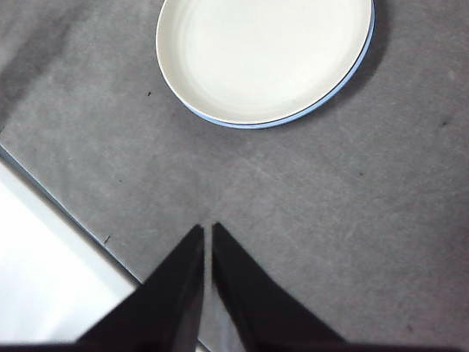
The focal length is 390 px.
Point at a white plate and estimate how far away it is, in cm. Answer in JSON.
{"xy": [264, 28], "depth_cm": 39.1}
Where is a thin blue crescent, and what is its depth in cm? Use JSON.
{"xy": [362, 55], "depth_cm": 32.1}
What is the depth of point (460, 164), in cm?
29.3
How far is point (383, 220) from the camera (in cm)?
30.0
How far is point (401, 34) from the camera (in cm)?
34.4
